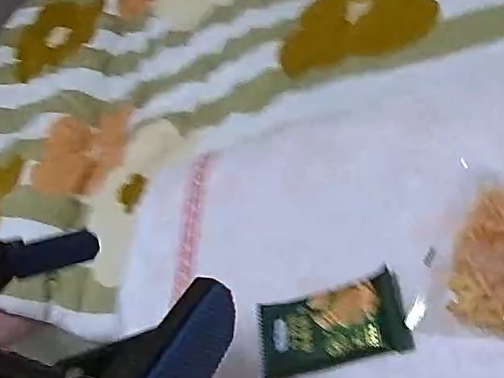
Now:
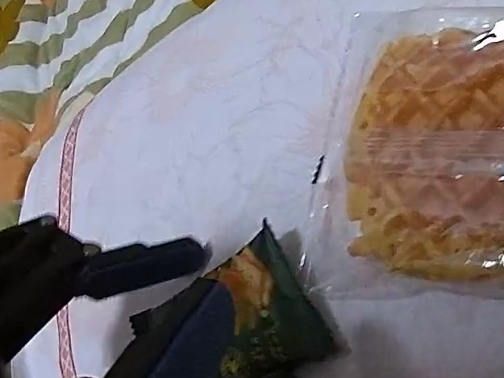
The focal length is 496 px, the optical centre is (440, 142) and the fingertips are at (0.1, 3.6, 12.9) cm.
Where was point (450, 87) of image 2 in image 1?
out of view
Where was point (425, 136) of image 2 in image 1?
out of view
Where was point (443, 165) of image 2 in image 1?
out of view
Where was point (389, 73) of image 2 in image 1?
[489, 212]
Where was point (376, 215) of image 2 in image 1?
[468, 290]
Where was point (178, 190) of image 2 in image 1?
[311, 246]
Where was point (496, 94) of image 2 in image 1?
out of view
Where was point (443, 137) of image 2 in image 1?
out of view
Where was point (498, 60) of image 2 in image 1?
out of view
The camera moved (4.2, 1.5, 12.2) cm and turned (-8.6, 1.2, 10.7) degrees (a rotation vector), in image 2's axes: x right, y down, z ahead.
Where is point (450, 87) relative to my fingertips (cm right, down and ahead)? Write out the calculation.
Match in image 1: out of view, so can't triangulate
Depth by eye ≈ 15.3 cm
Right of the camera = (x - centre x) · depth / focal length = (450 - 440) · 15.3 / 496 = 0.3 cm
Down from the camera = (y - centre y) · depth / focal length = (87 - 142) · 15.3 / 496 = -1.7 cm
Offset = (right, down, depth) - fingertips = (0.3, -1.7, 15.3) - (0.1, 3.6, 12.9) = (0.2, -5.3, 2.4) cm
Would closing now pinch that exact spot? no
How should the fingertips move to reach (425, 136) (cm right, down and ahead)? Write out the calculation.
Match in image 1: out of view, so can't triangulate
Depth by eye ≈ 15.0 cm
Right of the camera = (x - centre x) · depth / focal length = (425 - 440) · 15.0 / 496 = -0.5 cm
Down from the camera = (y - centre y) · depth / focal length = (136 - 142) · 15.0 / 496 = -0.2 cm
Offset = (right, down, depth) - fingertips = (-0.5, -0.2, 15.0) - (0.1, 3.6, 12.9) = (-0.6, -3.8, 2.1) cm
Would closing now pinch that exact spot? no
